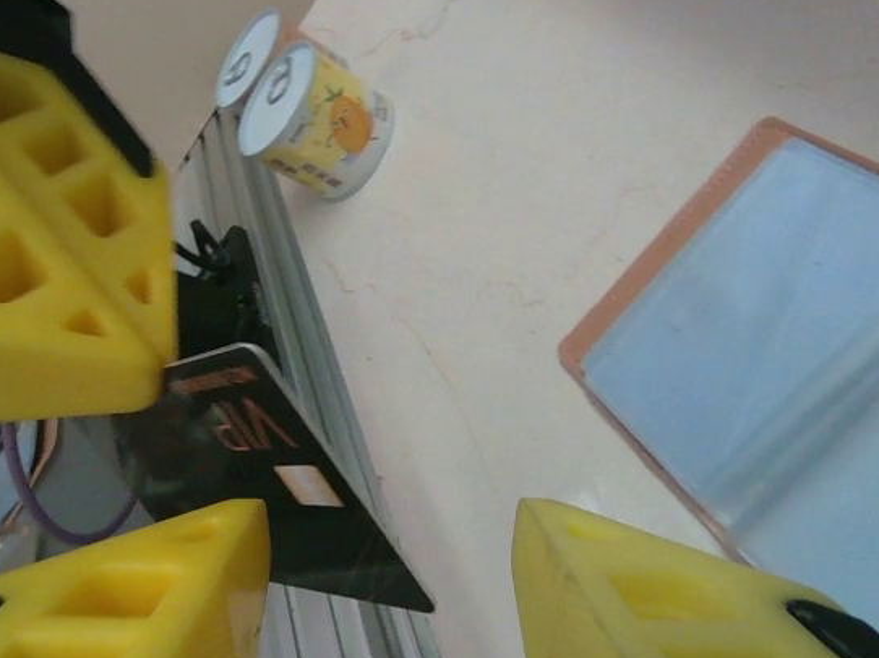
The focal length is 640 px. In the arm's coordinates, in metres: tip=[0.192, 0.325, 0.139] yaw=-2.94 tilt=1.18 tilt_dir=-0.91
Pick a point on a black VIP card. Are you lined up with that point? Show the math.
Black VIP card: pixel (289, 482)
Spot straight below the gripper: (736, 590)
Error right in the picture ≈ -0.018 m
Error up in the picture ≈ 0.009 m
Picture right, in the arm's axes = (cos(yaw), sin(yaw)) = (cos(-2.94), sin(-2.94)) = (-0.980, -0.200)
Picture up, in the arm's axes = (-sin(yaw), cos(yaw)) = (0.200, -0.980)
Move = error right × picture right + error up × picture up = -0.018 × (-0.980, -0.200) + 0.009 × (0.200, -0.980) = (0.019, -0.005) m
Target = tip + move = (0.192, 0.325) + (0.019, -0.005) = (0.211, 0.320) m
Distance to move = √(0.019² + (-0.005)²) = 0.01965 m
Lined up (within 0.02 m)? 0.01965 < 0.02, so yes
